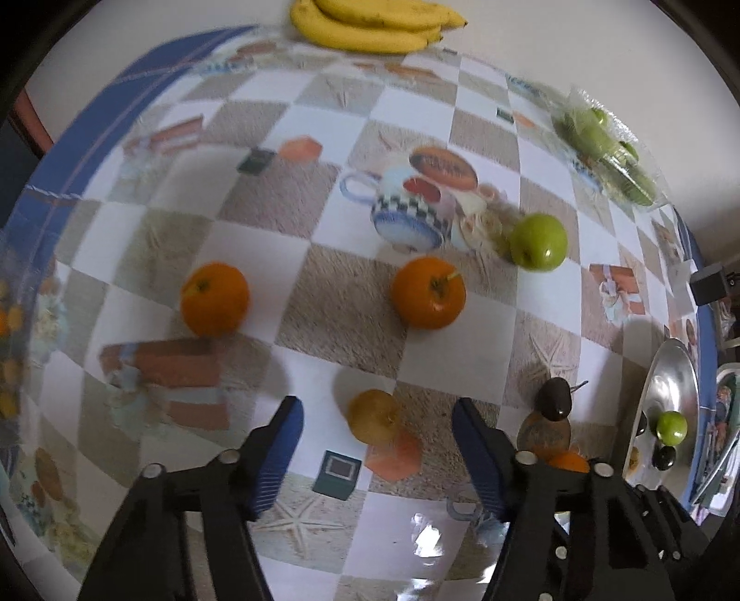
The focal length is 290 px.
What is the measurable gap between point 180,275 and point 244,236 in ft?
0.152

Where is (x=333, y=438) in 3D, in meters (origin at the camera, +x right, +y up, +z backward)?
(-0.021, -0.057, -0.135)

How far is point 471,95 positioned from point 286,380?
1.031 feet

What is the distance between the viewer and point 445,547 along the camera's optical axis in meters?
0.128

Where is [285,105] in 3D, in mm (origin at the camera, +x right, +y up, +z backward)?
(-75, 183, -174)

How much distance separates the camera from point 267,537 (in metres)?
0.116

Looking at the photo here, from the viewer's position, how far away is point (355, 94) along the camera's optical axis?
0.613 ft

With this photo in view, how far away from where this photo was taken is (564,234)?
151 mm

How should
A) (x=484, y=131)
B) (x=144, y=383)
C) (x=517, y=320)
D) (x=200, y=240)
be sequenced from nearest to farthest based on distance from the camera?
(x=144, y=383)
(x=200, y=240)
(x=517, y=320)
(x=484, y=131)

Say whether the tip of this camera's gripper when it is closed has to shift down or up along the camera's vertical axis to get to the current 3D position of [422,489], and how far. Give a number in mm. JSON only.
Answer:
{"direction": "down", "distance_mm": 54}

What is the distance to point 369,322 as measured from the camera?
0.151 metres

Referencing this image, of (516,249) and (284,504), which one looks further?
(516,249)

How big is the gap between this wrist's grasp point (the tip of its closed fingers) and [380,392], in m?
0.005

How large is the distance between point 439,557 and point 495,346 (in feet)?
0.447

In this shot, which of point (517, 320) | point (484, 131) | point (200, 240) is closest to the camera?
point (200, 240)

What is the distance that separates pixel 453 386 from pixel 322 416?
0.072 metres

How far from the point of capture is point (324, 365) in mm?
142

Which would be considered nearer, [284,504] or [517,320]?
[284,504]

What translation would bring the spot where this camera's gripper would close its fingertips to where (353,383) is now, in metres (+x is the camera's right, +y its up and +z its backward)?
(-0.011, 0.005, -0.012)

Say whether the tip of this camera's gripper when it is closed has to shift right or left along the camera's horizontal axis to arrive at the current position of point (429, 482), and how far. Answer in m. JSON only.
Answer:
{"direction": "right", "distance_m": 0.030}

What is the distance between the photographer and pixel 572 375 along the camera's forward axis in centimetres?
16.5

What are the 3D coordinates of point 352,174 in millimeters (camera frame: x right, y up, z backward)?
(-15, 99, -168)

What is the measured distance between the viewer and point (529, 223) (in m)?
0.148

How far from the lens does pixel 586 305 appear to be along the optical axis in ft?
0.588

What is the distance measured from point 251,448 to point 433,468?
4.03 inches

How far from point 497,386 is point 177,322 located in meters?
0.189

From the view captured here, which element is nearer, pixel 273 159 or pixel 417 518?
pixel 417 518
